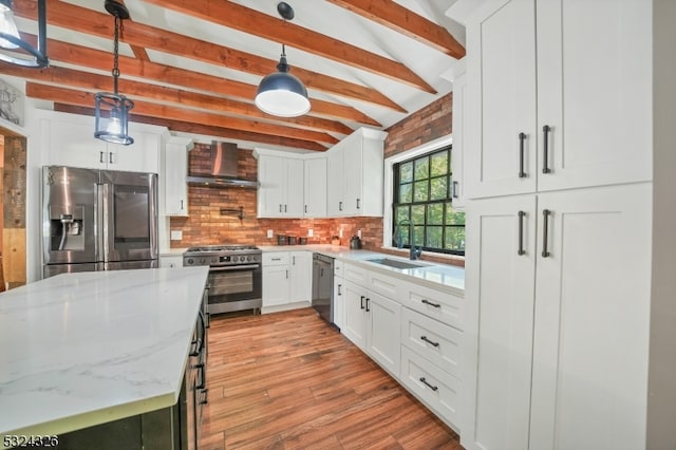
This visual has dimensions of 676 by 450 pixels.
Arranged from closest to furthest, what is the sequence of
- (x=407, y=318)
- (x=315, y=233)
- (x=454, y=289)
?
(x=454, y=289), (x=407, y=318), (x=315, y=233)

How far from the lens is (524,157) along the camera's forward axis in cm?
115

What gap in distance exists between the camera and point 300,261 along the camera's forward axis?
385 cm

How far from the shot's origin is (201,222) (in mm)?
3928

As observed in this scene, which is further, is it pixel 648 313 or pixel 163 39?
pixel 163 39

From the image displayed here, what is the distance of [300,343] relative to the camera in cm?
279

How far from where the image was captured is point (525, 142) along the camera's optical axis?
1.15 metres

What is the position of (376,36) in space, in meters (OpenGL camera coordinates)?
(0.32, 1.54, -2.12)

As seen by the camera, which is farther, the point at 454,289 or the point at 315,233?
the point at 315,233

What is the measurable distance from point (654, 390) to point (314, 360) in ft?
7.14

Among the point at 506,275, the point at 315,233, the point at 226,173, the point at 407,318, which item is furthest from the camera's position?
the point at 315,233

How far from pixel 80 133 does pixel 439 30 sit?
12.2 feet

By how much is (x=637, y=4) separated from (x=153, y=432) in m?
1.89

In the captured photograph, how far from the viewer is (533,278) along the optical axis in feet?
3.68

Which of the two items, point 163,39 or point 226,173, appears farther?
point 226,173

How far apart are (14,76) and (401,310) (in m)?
4.11

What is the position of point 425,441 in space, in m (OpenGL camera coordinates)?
(0.53, -1.32, -1.57)

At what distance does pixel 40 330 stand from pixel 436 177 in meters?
2.91

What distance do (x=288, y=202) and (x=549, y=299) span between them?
3.58 metres

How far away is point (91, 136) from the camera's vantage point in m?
2.87

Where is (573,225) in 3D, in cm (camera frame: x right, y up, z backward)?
(92, 0, -101)

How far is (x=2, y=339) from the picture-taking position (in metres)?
0.83

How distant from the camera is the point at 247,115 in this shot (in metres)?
3.12
